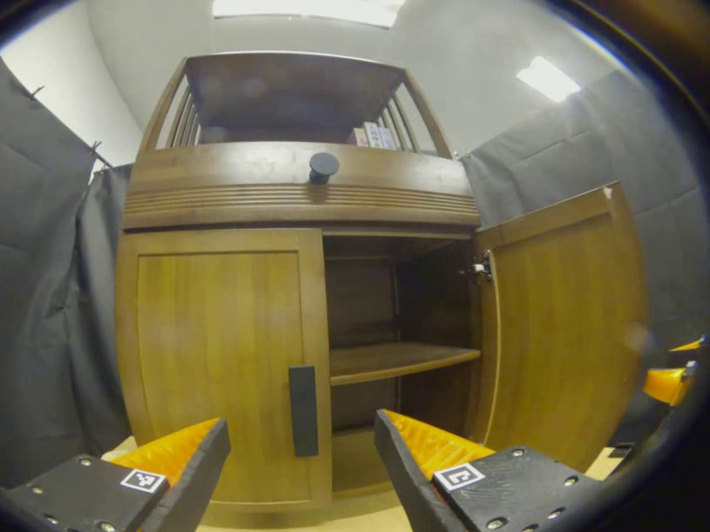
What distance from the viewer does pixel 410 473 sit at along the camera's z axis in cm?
8.0

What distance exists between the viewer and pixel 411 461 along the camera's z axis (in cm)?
9.0

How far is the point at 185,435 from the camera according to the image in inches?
3.75

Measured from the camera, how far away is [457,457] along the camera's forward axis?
86mm

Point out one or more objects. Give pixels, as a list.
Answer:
- shoe cabinet [293,193]
